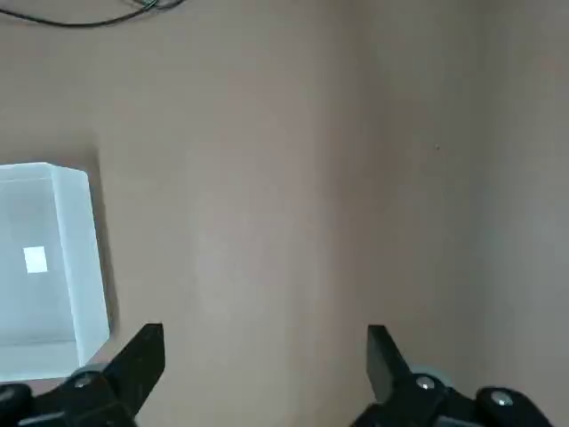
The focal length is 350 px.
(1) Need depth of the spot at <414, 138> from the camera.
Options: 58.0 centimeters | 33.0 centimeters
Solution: 58.0 centimeters
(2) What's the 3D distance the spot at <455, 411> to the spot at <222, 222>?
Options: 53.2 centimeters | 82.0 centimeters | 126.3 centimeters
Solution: 53.2 centimeters
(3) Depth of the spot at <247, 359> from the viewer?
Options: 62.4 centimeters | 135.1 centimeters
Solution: 62.4 centimeters
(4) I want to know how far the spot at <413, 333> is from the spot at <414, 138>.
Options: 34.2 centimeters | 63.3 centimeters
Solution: 34.2 centimeters
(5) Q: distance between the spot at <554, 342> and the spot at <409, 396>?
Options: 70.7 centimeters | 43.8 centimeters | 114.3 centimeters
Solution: 70.7 centimeters
